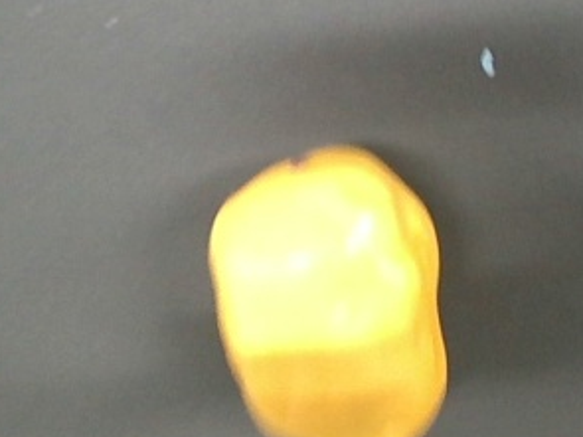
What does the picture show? The picture shows a glossy, lumpy yellow object on a dark grey surface, with a tiny pale blue speck nearby.
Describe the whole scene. A blurry, rounded yellow object with shiny highlights lies on a plain dark grey surface, its lower part a deeper orange-yellow. A small pale blue speck is near the top right, and nothing else stands out.
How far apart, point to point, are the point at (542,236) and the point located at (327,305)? 8.5 cm
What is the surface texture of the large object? smooth and shiny
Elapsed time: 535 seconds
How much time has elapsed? The elapsed time is 535 seconds.
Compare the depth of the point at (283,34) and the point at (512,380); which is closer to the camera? The point at (283,34)
